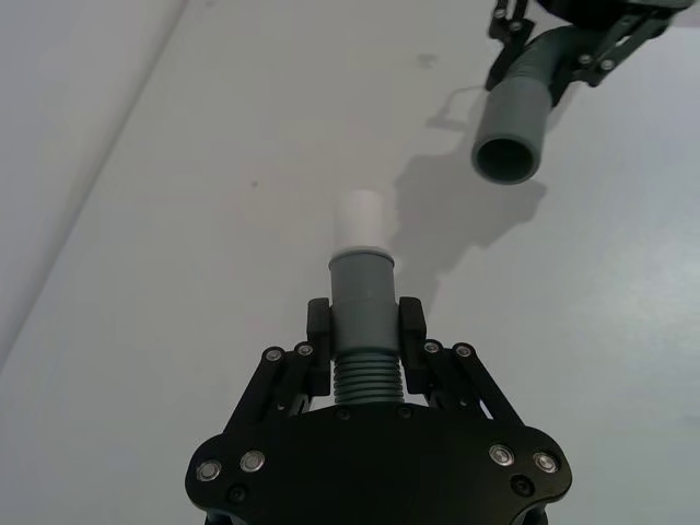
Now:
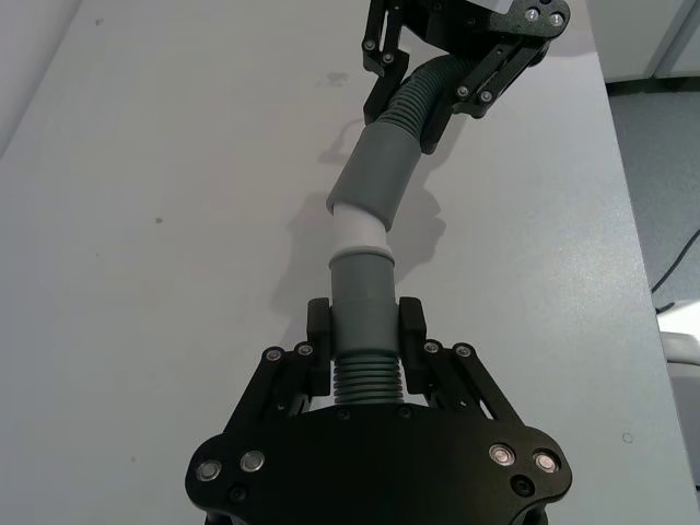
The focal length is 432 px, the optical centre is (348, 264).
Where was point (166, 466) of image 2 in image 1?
hidden
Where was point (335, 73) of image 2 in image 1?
[445, 42]
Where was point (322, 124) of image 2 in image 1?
[430, 90]
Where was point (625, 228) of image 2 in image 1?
out of view
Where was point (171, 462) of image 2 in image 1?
hidden
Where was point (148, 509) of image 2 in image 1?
hidden
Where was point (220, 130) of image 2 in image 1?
[334, 94]
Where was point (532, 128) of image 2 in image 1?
[649, 99]
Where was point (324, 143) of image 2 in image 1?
[431, 109]
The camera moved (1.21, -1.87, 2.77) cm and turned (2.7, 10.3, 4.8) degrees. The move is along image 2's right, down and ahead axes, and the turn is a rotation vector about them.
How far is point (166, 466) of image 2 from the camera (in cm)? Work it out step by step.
Match in image 1: hidden, so can't triangulate
Depth by eye ≈ 22.5 cm
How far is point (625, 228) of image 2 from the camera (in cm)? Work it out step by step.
Match in image 1: out of view, so can't triangulate
Depth by eye ≈ 28.6 cm
